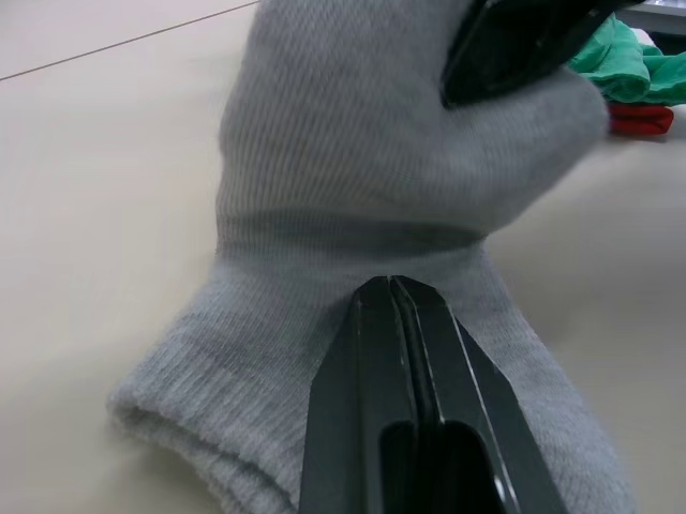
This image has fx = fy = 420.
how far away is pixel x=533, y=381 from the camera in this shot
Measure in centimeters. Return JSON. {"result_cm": 8.9}
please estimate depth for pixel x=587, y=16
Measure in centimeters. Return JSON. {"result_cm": 9.2}
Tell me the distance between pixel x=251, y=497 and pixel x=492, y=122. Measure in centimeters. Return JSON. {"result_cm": 8.9}
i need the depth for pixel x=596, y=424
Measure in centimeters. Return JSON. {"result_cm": 8.3}
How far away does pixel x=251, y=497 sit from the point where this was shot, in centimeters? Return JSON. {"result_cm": 6.5}
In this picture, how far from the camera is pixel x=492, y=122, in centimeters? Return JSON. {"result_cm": 9.7}
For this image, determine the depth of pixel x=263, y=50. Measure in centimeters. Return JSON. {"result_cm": 7.4}
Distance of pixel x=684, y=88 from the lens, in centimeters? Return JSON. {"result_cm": 21.1}
